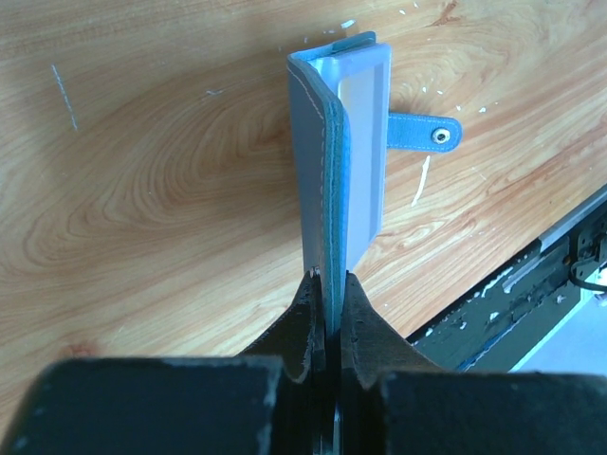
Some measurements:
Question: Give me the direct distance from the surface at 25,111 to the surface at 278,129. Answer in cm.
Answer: 9.9 centimetres

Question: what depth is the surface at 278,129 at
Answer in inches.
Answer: 7.9 inches

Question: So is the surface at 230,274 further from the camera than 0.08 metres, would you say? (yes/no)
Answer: yes

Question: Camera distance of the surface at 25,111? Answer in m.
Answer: 0.151 metres

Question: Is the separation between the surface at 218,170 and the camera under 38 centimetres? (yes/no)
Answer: yes

